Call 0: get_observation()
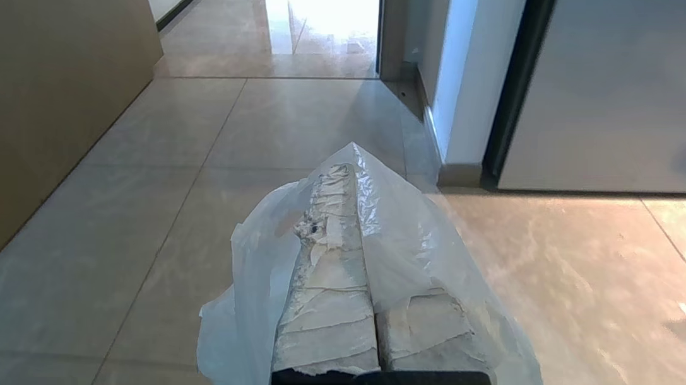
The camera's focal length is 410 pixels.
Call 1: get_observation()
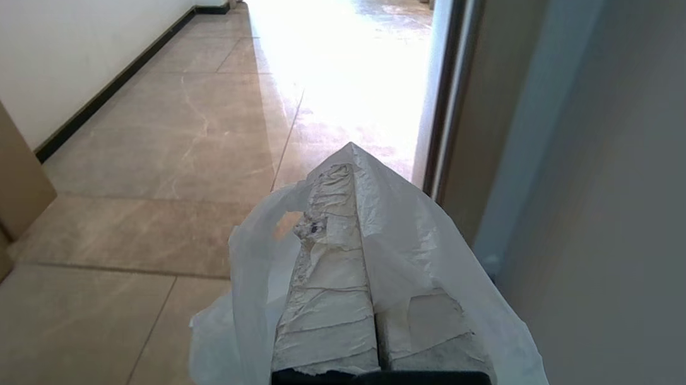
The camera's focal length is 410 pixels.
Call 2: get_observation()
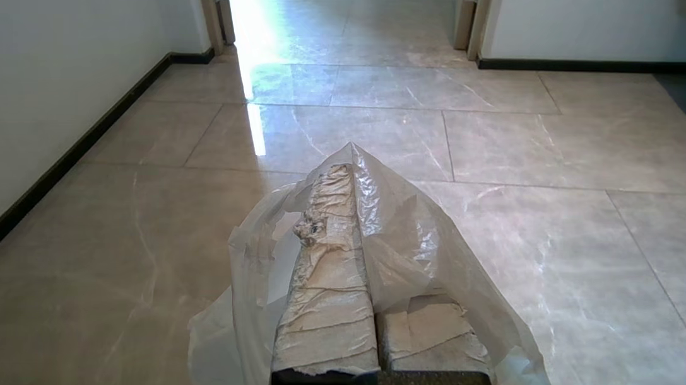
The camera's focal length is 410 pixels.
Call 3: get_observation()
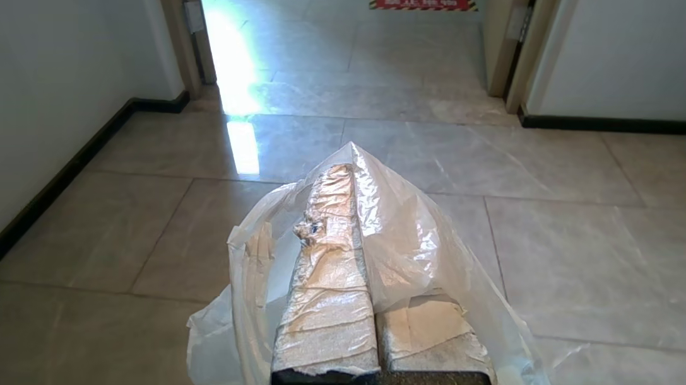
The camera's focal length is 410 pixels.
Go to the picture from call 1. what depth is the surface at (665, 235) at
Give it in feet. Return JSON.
{"answer_ft": 1.3}
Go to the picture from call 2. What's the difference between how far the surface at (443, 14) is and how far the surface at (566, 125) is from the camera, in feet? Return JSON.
{"answer_ft": 3.0}
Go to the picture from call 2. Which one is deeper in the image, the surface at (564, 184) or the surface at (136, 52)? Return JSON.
{"answer": "surface at (136, 52)"}
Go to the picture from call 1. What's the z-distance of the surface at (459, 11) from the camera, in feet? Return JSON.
{"answer_ft": 1.9}
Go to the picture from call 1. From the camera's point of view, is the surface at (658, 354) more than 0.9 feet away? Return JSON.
{"answer": true}
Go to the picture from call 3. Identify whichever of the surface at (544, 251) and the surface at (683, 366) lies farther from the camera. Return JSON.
{"answer": "surface at (544, 251)"}
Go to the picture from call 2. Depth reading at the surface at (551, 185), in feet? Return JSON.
{"answer_ft": 3.8}
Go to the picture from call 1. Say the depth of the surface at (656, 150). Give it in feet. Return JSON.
{"answer_ft": 1.3}
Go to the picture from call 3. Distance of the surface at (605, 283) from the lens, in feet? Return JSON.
{"answer_ft": 3.0}
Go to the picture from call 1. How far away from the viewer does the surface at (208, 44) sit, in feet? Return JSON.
{"answer_ft": 6.5}
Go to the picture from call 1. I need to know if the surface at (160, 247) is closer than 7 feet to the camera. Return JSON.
{"answer": true}
